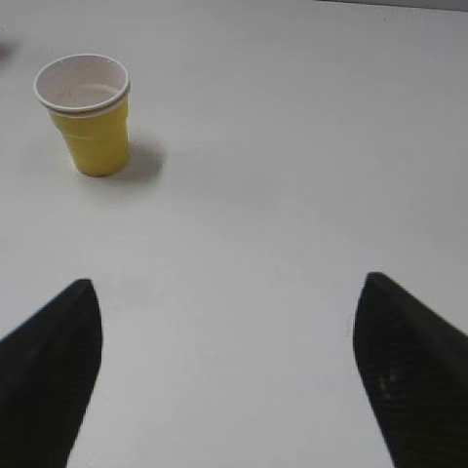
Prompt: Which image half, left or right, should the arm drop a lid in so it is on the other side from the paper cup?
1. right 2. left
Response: 1.

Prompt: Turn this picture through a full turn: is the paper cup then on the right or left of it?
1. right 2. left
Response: 2.

